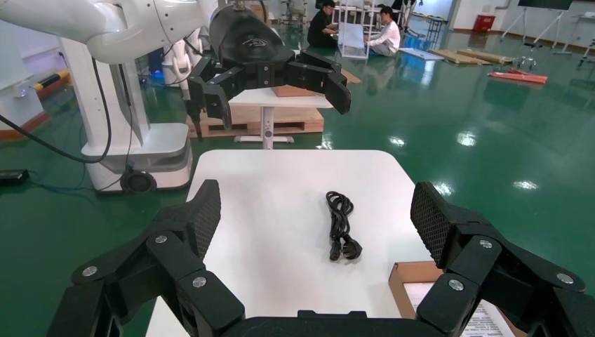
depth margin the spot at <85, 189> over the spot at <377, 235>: 4 feet
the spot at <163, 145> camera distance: 6 feet
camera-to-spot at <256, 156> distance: 3 feet
